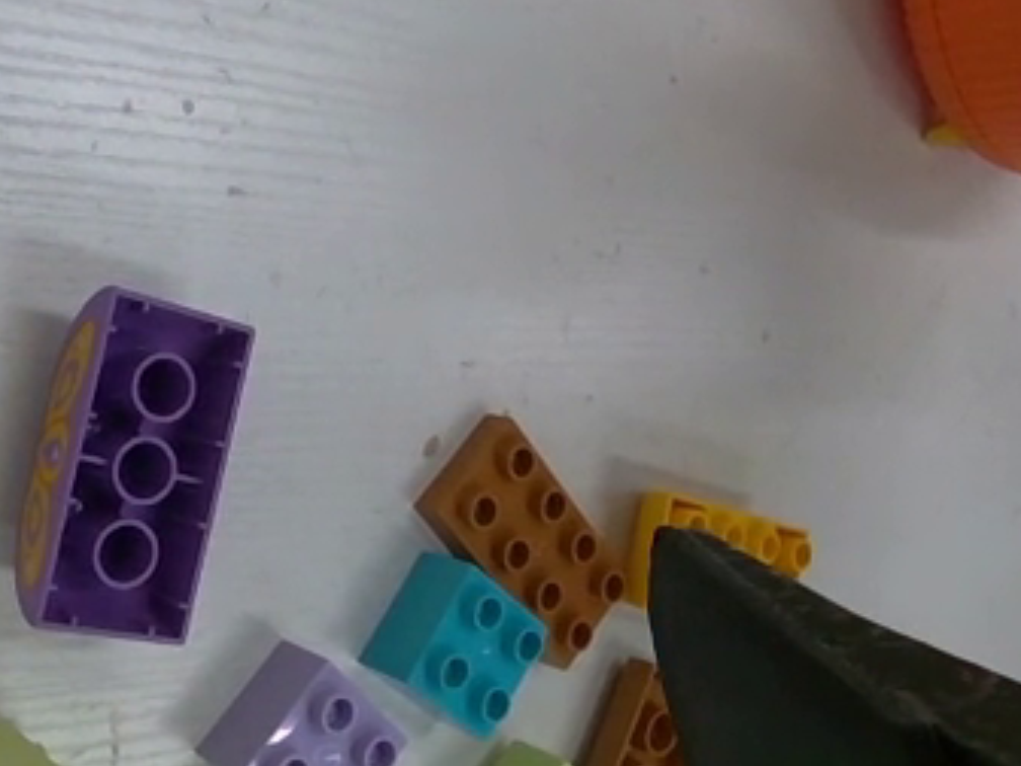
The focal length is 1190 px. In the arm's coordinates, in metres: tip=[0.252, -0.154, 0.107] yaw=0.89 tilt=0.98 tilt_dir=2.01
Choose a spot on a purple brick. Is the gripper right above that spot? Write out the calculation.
Purple brick: pixel (132, 451)
Going straight down, the gripper lands at: (57, 497)
Error right in the picture ≈ 0.017 m
Error up in the picture ≈ 0.007 m
Picture right, in the arm's axes = (cos(yaw), sin(yaw)) = (cos(0.89), sin(0.89)) = (0.629, 0.777)
Picture up, in the arm's axes = (-sin(yaw), cos(yaw)) = (-0.777, 0.629)
Move = error right × picture right + error up × picture up = 0.017 × (0.629, 0.777) + 0.007 × (-0.777, 0.629) = (0.005, 0.018) m
New position = tip + move = (0.252, -0.154) + (0.005, 0.018) = (0.257, -0.136) m
Length of the move = √(0.005² + 0.018²) = 0.019 m
Lined up (within 0.02 m)? 0.019 < 0.02, so yes
